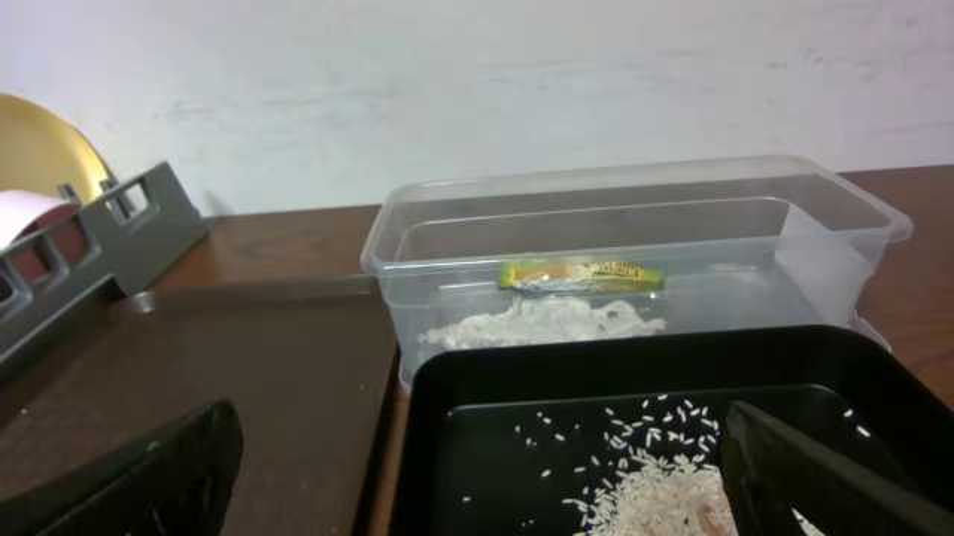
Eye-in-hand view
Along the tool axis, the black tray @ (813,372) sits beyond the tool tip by 18 centimeters.
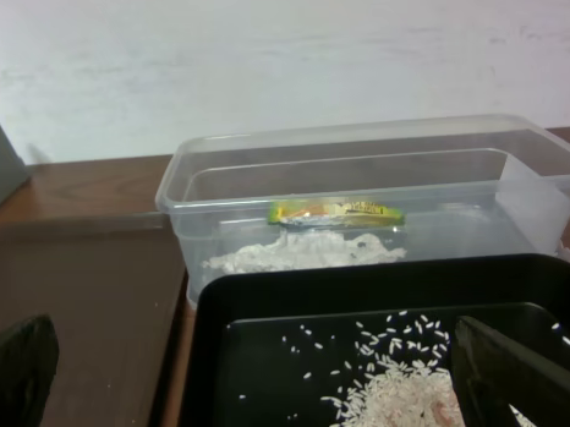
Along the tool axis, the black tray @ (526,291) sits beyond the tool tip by 18 centimeters.
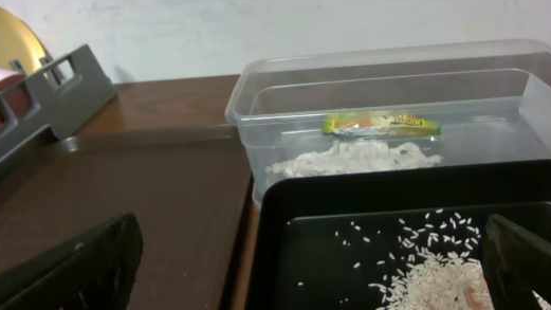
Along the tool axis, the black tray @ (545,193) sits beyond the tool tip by 18 centimeters.
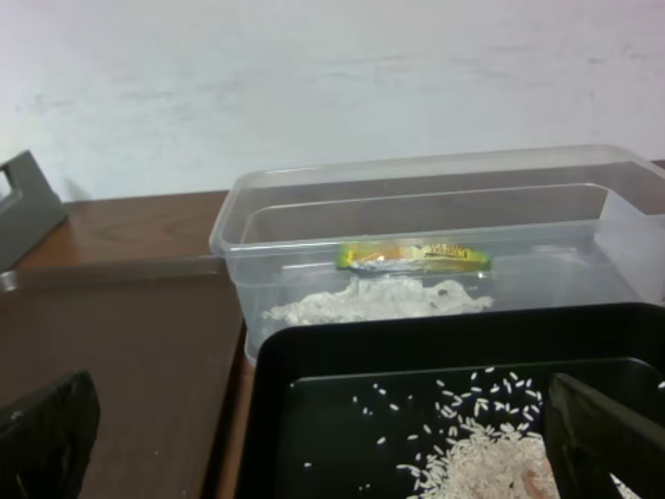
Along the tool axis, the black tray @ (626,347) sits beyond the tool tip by 18 centimeters.
